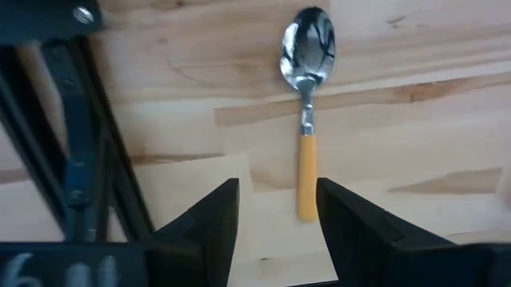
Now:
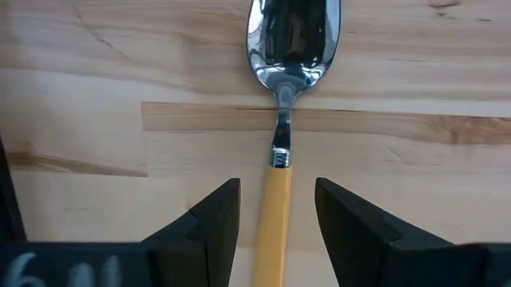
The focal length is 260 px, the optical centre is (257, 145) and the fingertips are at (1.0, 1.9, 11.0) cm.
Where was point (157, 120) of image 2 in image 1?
[225, 119]
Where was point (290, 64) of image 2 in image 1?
[308, 73]
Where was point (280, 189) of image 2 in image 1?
[309, 150]
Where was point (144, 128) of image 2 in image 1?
[217, 125]
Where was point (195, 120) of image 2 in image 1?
[250, 115]
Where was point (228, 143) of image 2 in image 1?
[273, 125]
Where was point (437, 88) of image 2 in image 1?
[398, 70]
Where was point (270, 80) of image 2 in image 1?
[296, 83]
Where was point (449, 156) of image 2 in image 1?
[411, 110]
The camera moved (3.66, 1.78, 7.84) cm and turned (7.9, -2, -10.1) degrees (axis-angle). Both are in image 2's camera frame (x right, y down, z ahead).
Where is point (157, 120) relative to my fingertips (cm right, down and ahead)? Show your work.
In image 1: (225, 119)
Lens distortion: small
Without the rotation = (225, 119) rotated by (-7.9, 2, 10.1) degrees = (236, 150)
Disparity in x = 236 - 157 = 79 px
Pixels from centre = 236 - 257 = -21 px
Depth = (focal length * move right - pixels from centre * move ahead) / disparity = (260 * 3.66 - (-21) * 7.84) / 79 = (951.6 - (-164.64)) / 79 = 1116.24 / 79 = 14.1 cm
Right of the camera = (x - centre x) * depth / focal length = (157 - 257) * 14.1 / 260 = -5.4 cm
Down from the camera = (y - centre y) * depth / focal length = (120 - 145) * 14.1 / 260 = -1.4 cm
From the fingertips = (right, down, depth) - fingertips = (-5.4, -1.4, 14.1) - (1.0, 1.9, 11.0) = (-6.4, -3.3, 3.1) cm
Would closing now pinch that exact spot? no
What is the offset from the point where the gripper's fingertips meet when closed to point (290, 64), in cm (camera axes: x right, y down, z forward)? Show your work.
In image 1: (308, 73)
Lens distortion: small
Without the rotation = (308, 73) rotated by (-7.9, 2, 10.1) degrees = (325, 120)
Disparity in y = 120 - 64 = 56 px
Pixels from centre = 120 - 145 = -25 px
Depth = (focal length * move down - pixels from centre * move ahead) / disparity = (260 * 1.78 - (-25) * 7.84) / 56 = (462.8 - (-196)) / 56 = 658.8 / 56 = 11.8 cm
Right of the camera = (x - centre x) * depth / focal length = (290 - 257) * 11.8 / 260 = 1.5 cm
Down from the camera = (y - centre y) * depth / focal length = (64 - 145) * 11.8 / 260 = -3.7 cm
From the fingertips = (right, down, depth) - fingertips = (1.5, -3.7, 11.8) - (1.0, 1.9, 11.0) = (0.5, -5.6, 0.8) cm
Would closing now pinch that exact spot? no
